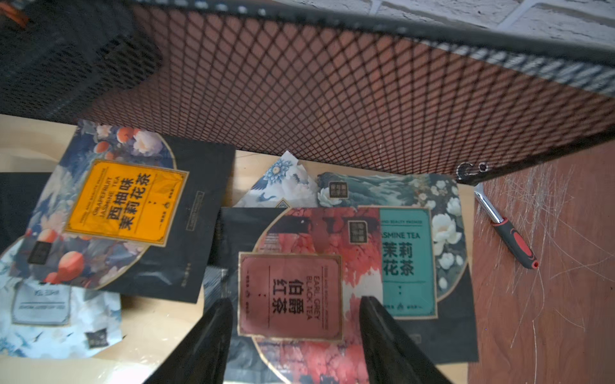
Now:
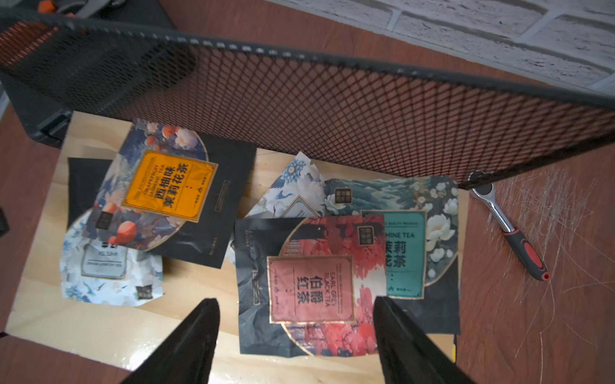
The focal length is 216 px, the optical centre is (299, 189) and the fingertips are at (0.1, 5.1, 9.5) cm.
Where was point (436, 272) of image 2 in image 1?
[448, 282]
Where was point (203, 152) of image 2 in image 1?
[170, 158]
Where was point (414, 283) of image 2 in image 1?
[426, 297]
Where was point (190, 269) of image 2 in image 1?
[157, 303]
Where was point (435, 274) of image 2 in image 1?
[447, 284]
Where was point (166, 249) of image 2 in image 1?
[124, 284]
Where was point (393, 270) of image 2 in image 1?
[401, 280]
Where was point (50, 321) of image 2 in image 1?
out of view
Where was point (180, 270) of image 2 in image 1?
[145, 304]
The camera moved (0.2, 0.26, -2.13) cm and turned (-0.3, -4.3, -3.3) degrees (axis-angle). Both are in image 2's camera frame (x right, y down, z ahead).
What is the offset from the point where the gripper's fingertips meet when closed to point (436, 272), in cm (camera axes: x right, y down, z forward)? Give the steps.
Same point in image 1: (448, 282)
Lens distortion: small
Corrected for the turn = (448, 282) rotated by (0.3, 4.3, 3.3) degrees = (467, 295)
Shift in x = 467 - 436 = 31 px
Pixels from centre = 467 - 299 = 168 px
Depth = (focal length * move right - pixels from centre * move ahead) / shift = (216 * 0.2 - 168 * (-2.13)) / 31 = (43.2 - (-357.84)) / 31 = 401.04 / 31 = 12.9 cm
Right of the camera ≈ 8.2 cm
Down from the camera ≈ 4.6 cm
Offset = (right, down, depth) - fingertips = (8.2, 4.6, 12.9) - (0.1, 5.1, 9.5) = (8.1, -0.5, 3.4) cm
Between the fingers? no
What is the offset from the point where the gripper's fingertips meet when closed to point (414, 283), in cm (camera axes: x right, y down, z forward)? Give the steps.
Same point in image 1: (426, 297)
Lens distortion: small
Corrected for the turn = (426, 297) rotated by (0.3, 4.3, 3.3) degrees = (442, 309)
Shift in x = 442 - 414 = 28 px
Pixels from centre = 442 - 299 = 143 px
Depth = (focal length * move right - pixels from centre * move ahead) / shift = (216 * 0.2 - 143 * (-2.13)) / 28 = (43.2 - (-304.59)) / 28 = 347.79 / 28 = 12.4 cm
Right of the camera ≈ 6.7 cm
Down from the camera ≈ 5.0 cm
Offset = (right, down, depth) - fingertips = (6.7, 5.0, 12.4) - (0.1, 5.1, 9.5) = (6.6, -0.1, 2.9) cm
Between the fingers? no
